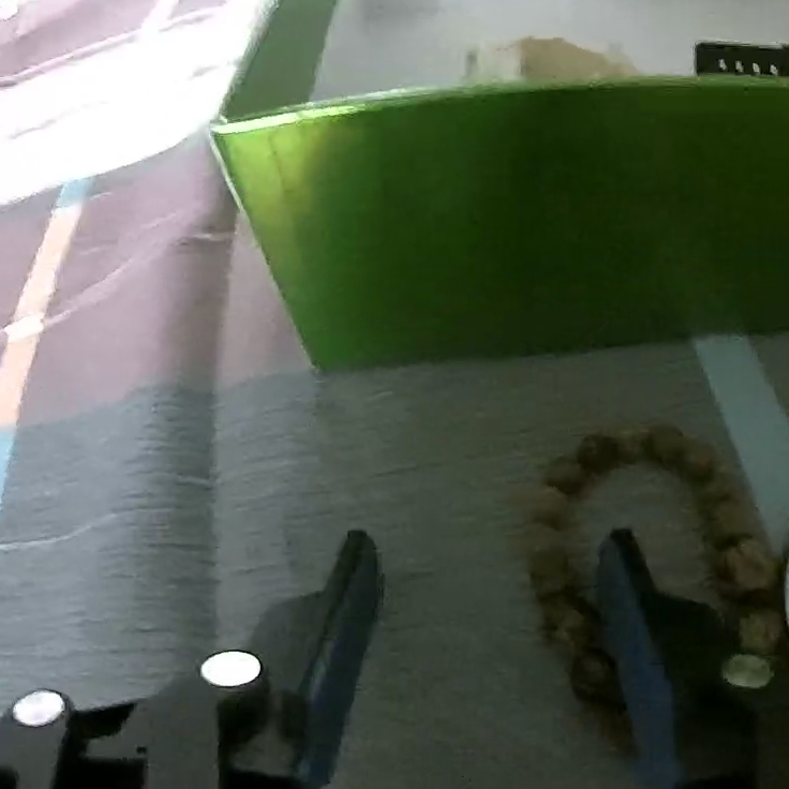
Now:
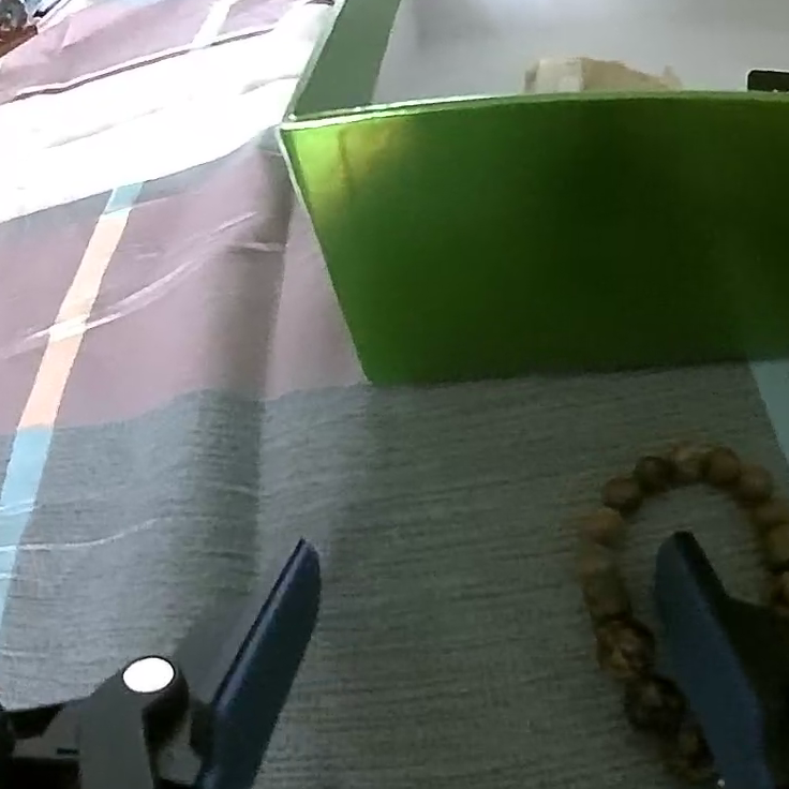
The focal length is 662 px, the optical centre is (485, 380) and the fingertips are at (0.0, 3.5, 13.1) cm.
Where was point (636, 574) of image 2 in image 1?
[580, 551]
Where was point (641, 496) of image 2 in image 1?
[584, 476]
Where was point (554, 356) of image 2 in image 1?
[496, 339]
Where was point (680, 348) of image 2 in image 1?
[622, 328]
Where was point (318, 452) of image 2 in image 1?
[268, 440]
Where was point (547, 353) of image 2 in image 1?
[488, 336]
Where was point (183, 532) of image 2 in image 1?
[143, 524]
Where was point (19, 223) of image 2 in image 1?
out of view
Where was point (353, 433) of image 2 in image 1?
[300, 420]
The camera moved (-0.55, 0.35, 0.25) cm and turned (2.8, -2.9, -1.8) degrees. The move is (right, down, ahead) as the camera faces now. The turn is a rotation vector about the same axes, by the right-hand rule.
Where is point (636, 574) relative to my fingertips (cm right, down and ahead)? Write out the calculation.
Same point in image 1: (580, 551)
Lens distortion: too large to triangulate
Depth by eye ~ 12.6 cm
Right of the camera ~ 3.0 cm
Down from the camera ~ 3.9 cm
Offset = (right, down, depth) - fingertips = (3.0, 3.9, 12.6) - (0.0, 3.5, 13.1) = (3.0, 0.4, -0.5) cm
Between the fingers? maybe
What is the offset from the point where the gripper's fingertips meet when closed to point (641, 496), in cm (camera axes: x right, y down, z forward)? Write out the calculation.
Same point in image 1: (584, 476)
Lens distortion: too large to triangulate
Depth by eye ~ 13.6 cm
Right of the camera ~ 3.3 cm
Down from the camera ~ 2.5 cm
Offset = (right, down, depth) - fingertips = (3.3, 2.5, 13.6) - (0.0, 3.5, 13.1) = (3.3, -1.0, 0.5) cm
Between the fingers? maybe
